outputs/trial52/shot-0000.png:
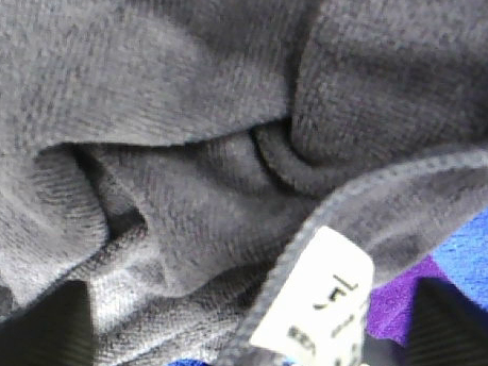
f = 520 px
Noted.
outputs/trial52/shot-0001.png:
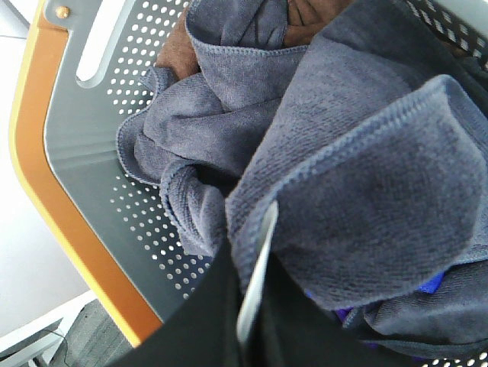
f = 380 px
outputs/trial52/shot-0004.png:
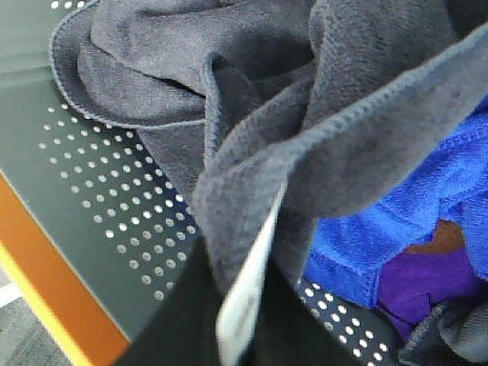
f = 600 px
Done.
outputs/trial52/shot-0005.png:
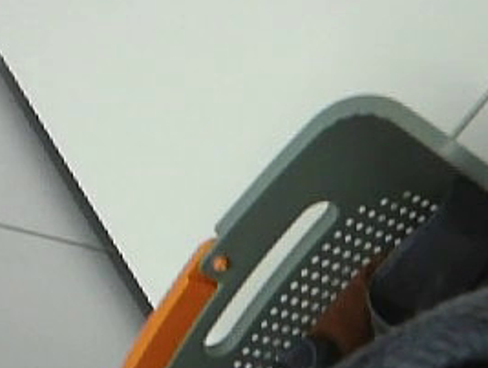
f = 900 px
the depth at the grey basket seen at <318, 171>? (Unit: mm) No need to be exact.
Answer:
466
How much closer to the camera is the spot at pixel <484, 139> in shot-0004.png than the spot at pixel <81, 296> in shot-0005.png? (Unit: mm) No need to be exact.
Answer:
492
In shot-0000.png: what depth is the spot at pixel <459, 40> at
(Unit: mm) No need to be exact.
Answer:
85
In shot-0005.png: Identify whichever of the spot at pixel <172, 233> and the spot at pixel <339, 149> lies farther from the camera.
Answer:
spot at pixel <172, 233>
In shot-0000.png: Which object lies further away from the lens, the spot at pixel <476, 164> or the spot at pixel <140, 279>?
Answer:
spot at pixel <140, 279>
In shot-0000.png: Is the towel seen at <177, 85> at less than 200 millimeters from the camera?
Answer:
Yes
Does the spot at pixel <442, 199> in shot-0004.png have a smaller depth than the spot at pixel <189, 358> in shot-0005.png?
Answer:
Yes
